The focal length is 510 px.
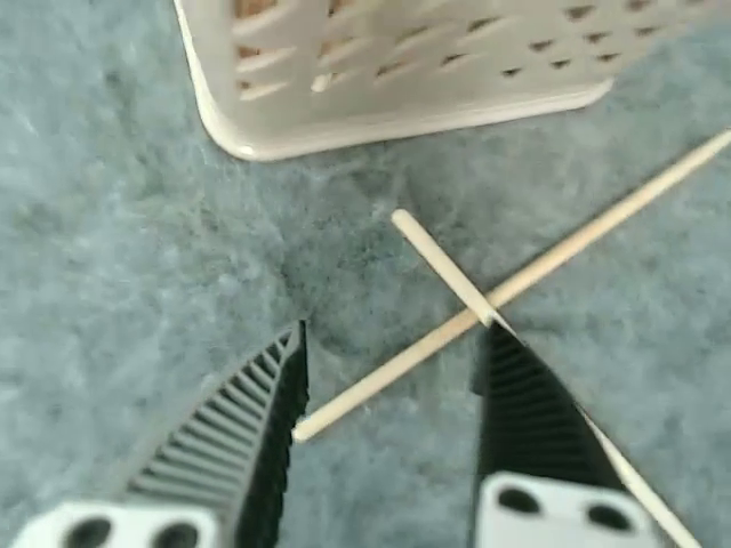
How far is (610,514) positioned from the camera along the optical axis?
75 millimetres

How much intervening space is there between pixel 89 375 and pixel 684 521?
19.5cm

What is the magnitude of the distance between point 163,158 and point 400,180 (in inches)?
2.86

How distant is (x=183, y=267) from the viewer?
0.153 m

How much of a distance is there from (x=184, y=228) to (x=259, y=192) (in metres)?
0.025

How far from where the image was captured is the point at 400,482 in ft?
0.520

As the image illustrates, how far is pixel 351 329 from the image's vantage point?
0.522ft

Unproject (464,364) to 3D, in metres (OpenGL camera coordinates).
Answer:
(0.032, -0.028, -0.163)

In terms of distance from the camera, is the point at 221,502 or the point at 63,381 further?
the point at 63,381

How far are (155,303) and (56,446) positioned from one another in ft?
0.156

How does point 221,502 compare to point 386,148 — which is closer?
point 221,502

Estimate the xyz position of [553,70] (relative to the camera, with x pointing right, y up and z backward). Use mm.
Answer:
(55, 60, -151)

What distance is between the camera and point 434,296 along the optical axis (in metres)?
0.164

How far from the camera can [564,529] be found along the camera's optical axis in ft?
0.234

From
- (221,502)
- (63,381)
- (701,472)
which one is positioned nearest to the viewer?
(221,502)

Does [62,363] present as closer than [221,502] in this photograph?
No

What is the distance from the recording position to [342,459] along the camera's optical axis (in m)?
0.156

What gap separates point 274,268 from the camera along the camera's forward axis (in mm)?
157

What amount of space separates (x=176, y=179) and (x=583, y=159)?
13.3cm

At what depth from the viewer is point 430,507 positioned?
6.28 inches

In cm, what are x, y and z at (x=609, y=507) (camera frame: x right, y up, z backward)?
(3.6, -3.4, -7.6)

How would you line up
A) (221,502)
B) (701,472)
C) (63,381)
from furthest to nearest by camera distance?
(701,472)
(63,381)
(221,502)

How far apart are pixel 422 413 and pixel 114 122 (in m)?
0.129
